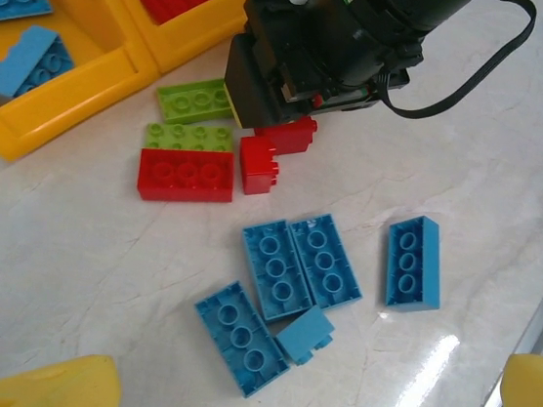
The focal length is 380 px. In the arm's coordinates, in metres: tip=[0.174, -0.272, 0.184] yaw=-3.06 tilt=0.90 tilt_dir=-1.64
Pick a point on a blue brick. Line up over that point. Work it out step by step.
Blue brick: pixel (255, 360)
Spot straight below the gripper: (260, 393)
Offset right in the picture ~ -0.004 m
Offset up in the picture ~ 0.018 m
Picture right, in the arm's axes = (cos(yaw), sin(yaw)) = (cos(-3.06), sin(-3.06)) = (-0.997, -0.082)
Picture up, in the arm's axes = (-sin(yaw), cos(yaw)) = (0.082, -0.997)
Move = offset right * picture right + offset up * picture up = -0.004 * (-0.997, -0.082) + 0.018 * (0.082, -0.997) = (0.005, -0.018) m
Goal = tip + move = (0.174, -0.272) + (0.005, -0.018) = (0.179, -0.290) m
Distance to move = sqrt(0.005**2 + (-0.018)**2) = 0.019 m
Lined up before the move (within 0.02 m)? 0.019 < 0.02, so yes
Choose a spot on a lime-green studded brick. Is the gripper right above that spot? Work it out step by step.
Lime-green studded brick: pixel (189, 102)
Spot straight below the gripper: (260, 393)
Offset right in the picture ~ -0.065 m
Offset up in the picture ~ 0.209 m
Picture right, in the arm's axes = (cos(yaw), sin(yaw)) = (cos(-3.06), sin(-3.06)) = (-0.997, -0.082)
Picture up, in the arm's axes = (-sin(yaw), cos(yaw)) = (0.082, -0.997)
Move = offset right * picture right + offset up * picture up = -0.065 * (-0.997, -0.082) + 0.209 * (0.082, -0.997) = (0.082, -0.203) m
Goal = tip + move = (0.174, -0.272) + (0.082, -0.203) = (0.256, -0.475) m
Distance to move = sqrt(0.082**2 + (-0.203)**2) = 0.219 m
Lined up (within 0.02 m)? 0.219 >= 0.02, so no
